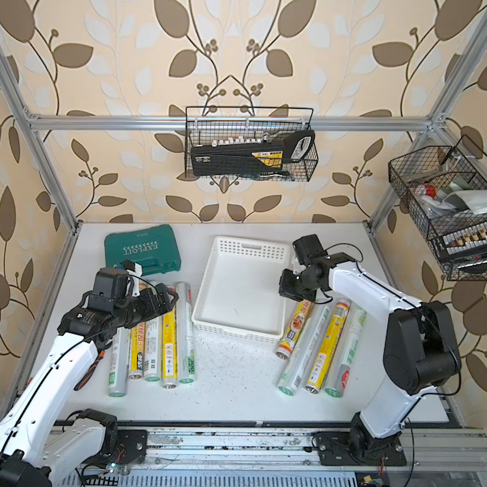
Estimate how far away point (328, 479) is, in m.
0.717
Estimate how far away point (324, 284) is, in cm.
68.4
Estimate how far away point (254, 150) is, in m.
0.821
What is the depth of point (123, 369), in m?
0.848
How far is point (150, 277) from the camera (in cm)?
106.4
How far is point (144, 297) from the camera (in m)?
0.693
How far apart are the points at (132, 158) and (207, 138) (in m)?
0.258
